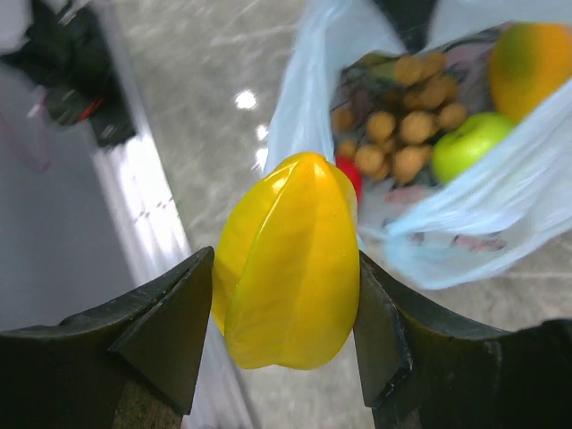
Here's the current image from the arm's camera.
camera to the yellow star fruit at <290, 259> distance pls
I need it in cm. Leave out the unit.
11.7

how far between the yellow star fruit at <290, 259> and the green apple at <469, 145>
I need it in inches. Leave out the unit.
10.2

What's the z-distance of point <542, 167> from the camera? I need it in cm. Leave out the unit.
19.4

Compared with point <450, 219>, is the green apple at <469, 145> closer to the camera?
No.

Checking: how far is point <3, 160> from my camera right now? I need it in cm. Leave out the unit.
53.8

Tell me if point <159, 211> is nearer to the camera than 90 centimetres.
Yes.

